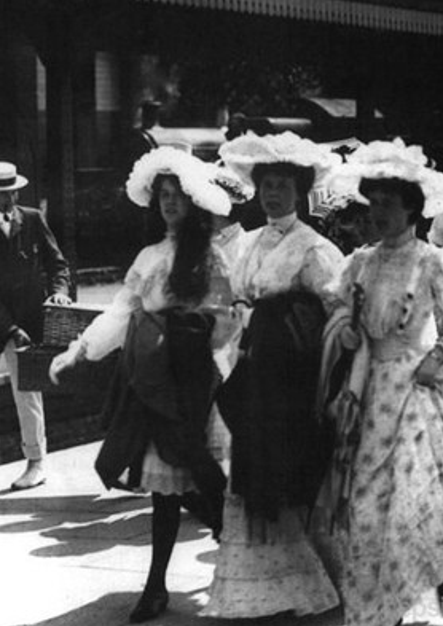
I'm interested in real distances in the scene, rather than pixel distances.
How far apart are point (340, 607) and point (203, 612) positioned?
21.6 inches

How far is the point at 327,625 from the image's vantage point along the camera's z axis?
19.0 feet

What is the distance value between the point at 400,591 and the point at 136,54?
2.72 metres

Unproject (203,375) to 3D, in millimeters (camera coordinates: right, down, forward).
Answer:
(-74, 251, 5915)

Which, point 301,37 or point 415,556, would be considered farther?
point 301,37

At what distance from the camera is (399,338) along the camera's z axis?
5.52m

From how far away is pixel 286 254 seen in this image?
5.63m

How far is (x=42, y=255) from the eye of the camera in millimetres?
6641

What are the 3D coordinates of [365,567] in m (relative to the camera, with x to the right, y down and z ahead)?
(0.55, 0.98, 5.60)

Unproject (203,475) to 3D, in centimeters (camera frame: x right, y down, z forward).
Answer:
(-7, 65, 585)

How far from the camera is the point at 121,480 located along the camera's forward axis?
600 centimetres

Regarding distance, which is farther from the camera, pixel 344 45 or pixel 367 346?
pixel 344 45

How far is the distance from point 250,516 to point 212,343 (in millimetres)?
707

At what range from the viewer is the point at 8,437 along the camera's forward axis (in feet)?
22.9

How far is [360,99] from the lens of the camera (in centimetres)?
649

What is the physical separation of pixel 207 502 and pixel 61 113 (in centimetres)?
202

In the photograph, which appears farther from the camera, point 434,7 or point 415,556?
point 434,7

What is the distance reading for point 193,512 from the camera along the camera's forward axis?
5.93m

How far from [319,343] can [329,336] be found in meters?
0.07

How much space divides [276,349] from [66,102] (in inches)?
70.9

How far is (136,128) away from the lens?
636 cm
